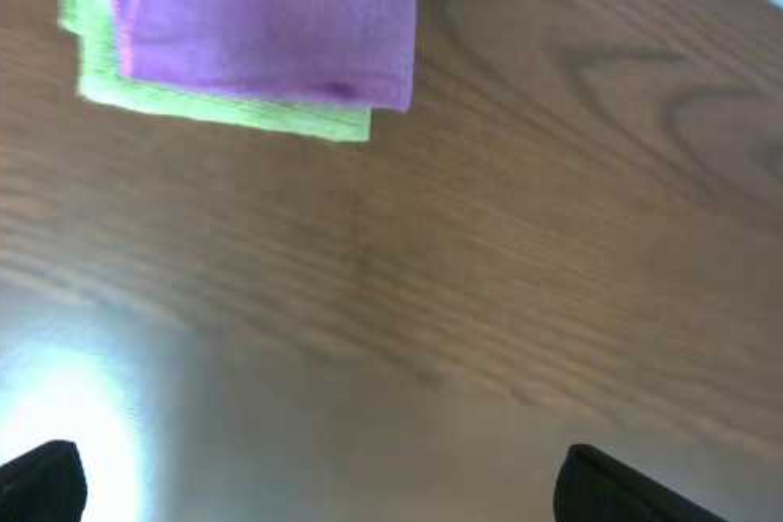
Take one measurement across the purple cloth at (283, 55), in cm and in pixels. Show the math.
True size ≈ 14.7 cm
Endpoints: (121, 55), (413, 55)
Size in the image = 413 − 121 = 292 px
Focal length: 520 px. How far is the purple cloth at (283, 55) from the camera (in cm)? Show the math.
Depth = focal length × true size / size in the image = 520 × 14.7 / 292 = 26.2 cm
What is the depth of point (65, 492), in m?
0.09
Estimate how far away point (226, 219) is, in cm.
32.2
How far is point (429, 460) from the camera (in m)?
0.39
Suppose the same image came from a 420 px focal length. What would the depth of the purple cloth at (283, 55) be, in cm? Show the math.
Depth = focal length × true size / size in the image = 420 × 14.7 / 292 = 21.1 cm
